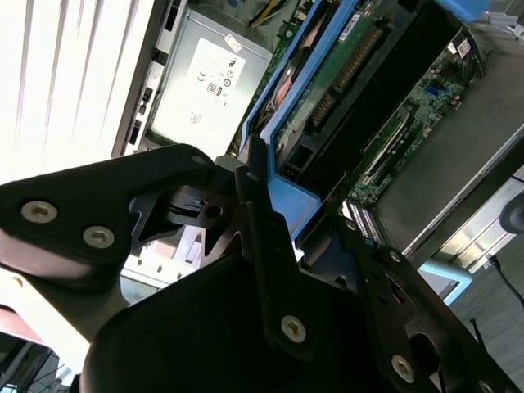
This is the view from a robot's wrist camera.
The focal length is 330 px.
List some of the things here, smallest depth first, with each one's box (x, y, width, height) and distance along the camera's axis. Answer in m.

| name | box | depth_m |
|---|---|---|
| green circuit board | [277, 1, 103, 145] | 0.119 |
| blue plastic bracket | [242, 0, 115, 240] | 0.130 |
| silver power supply unit | [126, 2, 147, 157] | 0.285 |
| green circuit board | [348, 48, 120, 158] | 0.423 |
| blue plastic bracket | [419, 260, 53, 45] | 0.573 |

